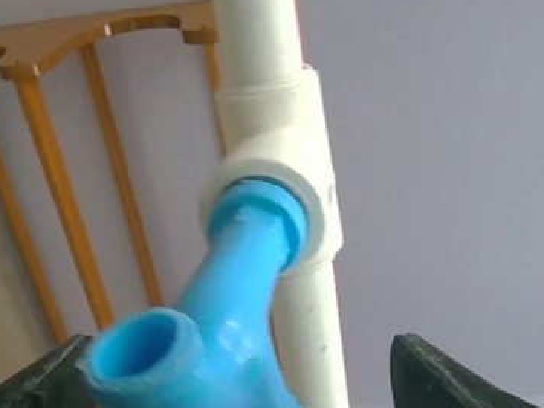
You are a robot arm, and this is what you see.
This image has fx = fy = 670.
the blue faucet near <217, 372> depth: 0.120 meters
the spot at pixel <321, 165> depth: 0.202 meters
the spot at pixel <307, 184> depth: 0.188 meters
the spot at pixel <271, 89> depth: 0.202 meters
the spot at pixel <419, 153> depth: 0.644 meters
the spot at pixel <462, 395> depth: 0.101 meters
